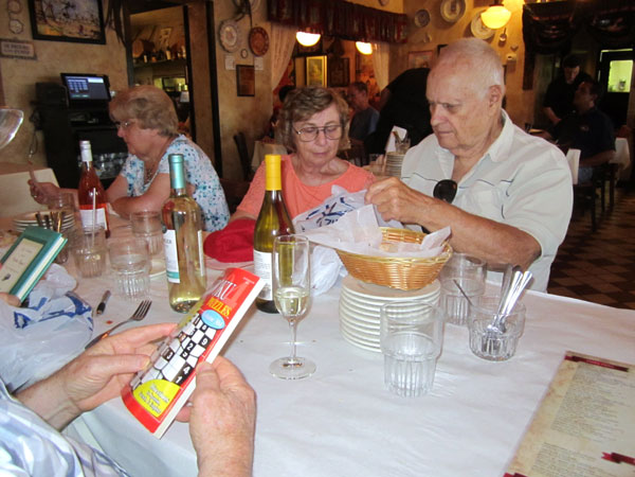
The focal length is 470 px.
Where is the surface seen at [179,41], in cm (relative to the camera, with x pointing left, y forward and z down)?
(251, 848, -357)

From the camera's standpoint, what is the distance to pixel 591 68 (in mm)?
11258

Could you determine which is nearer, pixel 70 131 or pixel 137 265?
pixel 137 265

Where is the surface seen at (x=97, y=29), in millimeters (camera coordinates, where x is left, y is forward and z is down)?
(2485, 5273, -2366)

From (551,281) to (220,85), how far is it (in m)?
5.09

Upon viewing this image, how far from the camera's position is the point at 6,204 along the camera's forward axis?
3002mm

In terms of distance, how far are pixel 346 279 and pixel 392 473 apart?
1.76 feet

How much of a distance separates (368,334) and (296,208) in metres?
1.38

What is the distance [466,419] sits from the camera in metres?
0.84

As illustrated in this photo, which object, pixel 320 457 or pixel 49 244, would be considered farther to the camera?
pixel 49 244

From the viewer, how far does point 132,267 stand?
1416 mm

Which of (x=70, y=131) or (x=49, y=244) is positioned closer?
(x=49, y=244)

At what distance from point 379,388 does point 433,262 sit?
0.99 feet

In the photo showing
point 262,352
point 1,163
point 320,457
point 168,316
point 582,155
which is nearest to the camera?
point 320,457

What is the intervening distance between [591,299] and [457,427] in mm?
3423

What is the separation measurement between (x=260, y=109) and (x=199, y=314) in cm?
699

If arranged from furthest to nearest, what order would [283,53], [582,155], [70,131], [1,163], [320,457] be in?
[283,53], [582,155], [70,131], [1,163], [320,457]

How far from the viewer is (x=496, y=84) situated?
1.71m

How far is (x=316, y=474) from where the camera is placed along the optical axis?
724 millimetres

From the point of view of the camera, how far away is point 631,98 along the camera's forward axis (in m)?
8.66

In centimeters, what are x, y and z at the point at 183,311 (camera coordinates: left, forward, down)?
(38, 131, 20)

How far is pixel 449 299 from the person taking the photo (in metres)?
1.22

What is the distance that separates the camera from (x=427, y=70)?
4445mm
